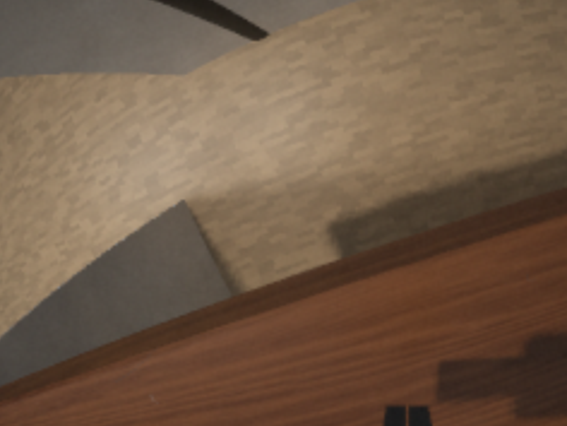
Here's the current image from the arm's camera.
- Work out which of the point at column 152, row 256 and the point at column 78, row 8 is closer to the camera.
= point at column 78, row 8
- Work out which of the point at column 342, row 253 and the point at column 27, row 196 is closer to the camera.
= point at column 342, row 253
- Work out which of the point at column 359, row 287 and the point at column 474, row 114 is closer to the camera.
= point at column 359, row 287
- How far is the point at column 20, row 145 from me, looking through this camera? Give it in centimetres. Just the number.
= 101.8
